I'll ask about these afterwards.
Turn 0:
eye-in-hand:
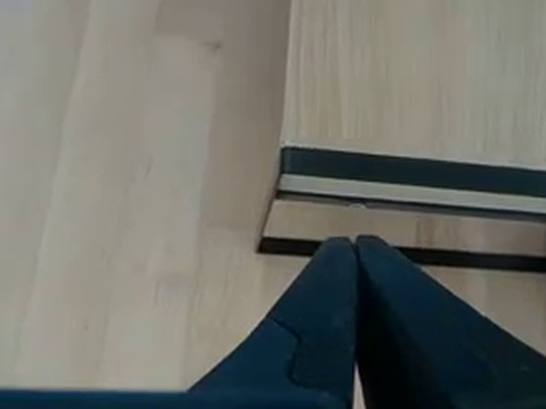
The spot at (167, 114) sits 424 millimeters from the camera.
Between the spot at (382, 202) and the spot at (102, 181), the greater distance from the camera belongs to the spot at (102, 181).
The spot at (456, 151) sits 275 millimeters from the camera.
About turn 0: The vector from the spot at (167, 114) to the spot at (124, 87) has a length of 35 millimeters.
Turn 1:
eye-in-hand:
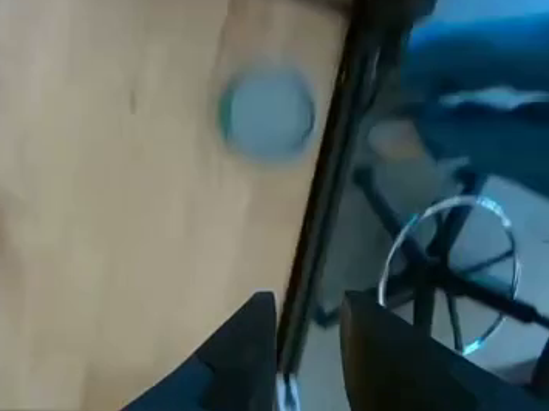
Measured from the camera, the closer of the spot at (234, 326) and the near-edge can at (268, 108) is the spot at (234, 326).
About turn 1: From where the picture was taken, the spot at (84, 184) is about 332 millimeters away.
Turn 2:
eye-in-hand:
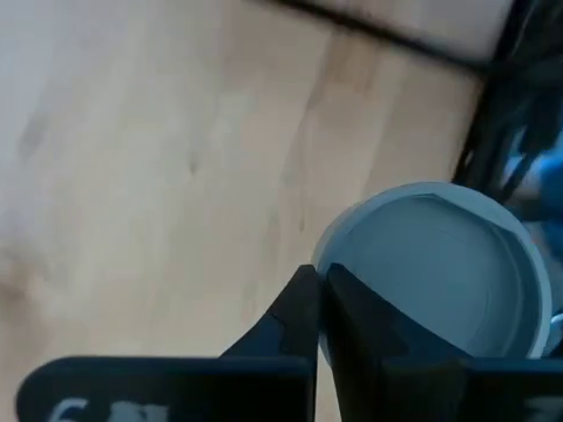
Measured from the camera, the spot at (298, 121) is 219 millimeters away.
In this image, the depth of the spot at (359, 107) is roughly 222 millimeters.
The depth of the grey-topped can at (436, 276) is 115 millimeters.
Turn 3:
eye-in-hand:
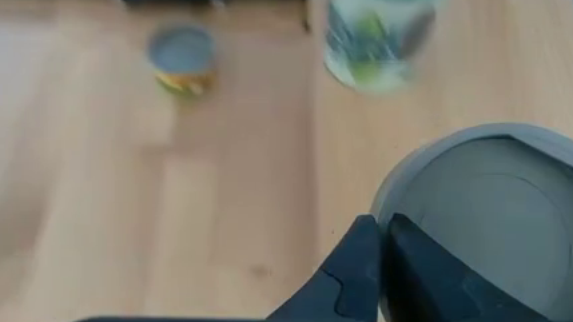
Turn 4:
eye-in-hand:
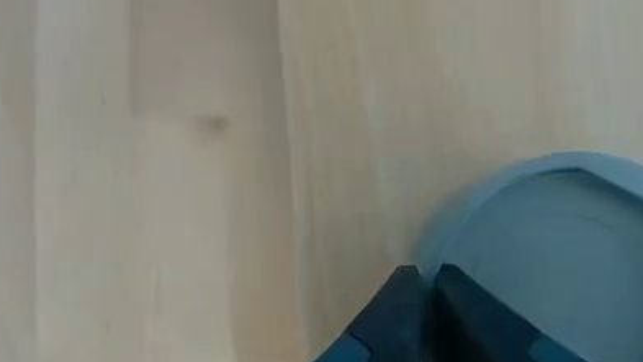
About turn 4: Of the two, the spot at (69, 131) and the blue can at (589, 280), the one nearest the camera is the blue can at (589, 280).
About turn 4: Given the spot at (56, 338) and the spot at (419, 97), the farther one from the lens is the spot at (56, 338).
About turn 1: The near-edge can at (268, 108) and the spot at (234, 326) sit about 304 millimeters from each other.
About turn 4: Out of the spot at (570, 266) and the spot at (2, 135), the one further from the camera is the spot at (2, 135).
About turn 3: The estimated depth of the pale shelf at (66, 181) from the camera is 409 millimeters.
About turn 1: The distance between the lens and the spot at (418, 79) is 1213 millimeters.
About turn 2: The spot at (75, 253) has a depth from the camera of 212 millimeters.
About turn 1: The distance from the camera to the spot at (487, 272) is 1498 millimeters.
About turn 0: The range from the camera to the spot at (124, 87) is 426 millimeters.
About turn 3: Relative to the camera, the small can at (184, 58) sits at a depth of 426 millimeters.
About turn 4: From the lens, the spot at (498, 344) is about 68 millimeters away.
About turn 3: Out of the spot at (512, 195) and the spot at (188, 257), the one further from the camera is the spot at (188, 257).
